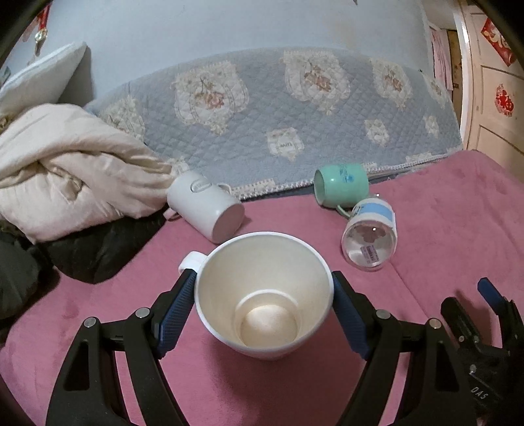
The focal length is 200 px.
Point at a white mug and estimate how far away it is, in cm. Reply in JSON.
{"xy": [206, 206], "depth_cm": 27.7}
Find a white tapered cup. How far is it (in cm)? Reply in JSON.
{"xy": [265, 295], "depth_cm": 15.8}
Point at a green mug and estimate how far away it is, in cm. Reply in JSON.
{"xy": [340, 183], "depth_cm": 33.7}
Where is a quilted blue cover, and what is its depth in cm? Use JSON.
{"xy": [278, 114], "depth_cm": 45.9}
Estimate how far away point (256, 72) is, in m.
0.415
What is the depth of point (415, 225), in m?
0.287
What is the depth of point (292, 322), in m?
0.150
